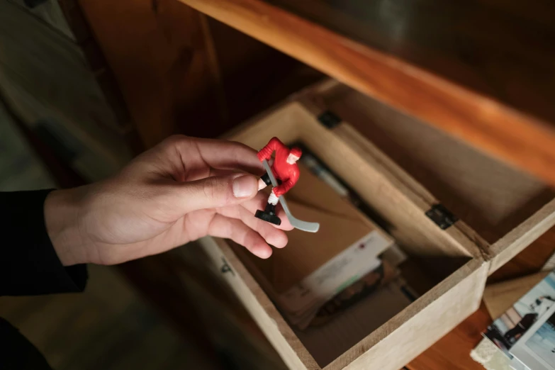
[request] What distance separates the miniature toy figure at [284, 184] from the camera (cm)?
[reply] about 49.1 centimetres
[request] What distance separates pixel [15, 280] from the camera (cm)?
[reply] about 56.7 centimetres
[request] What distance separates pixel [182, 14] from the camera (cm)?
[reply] about 60.5 centimetres
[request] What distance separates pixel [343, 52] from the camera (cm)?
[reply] about 35.5 centimetres
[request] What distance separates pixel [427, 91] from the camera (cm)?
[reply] about 33.7 centimetres
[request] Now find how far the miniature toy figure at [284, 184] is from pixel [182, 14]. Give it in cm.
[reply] about 21.5 centimetres
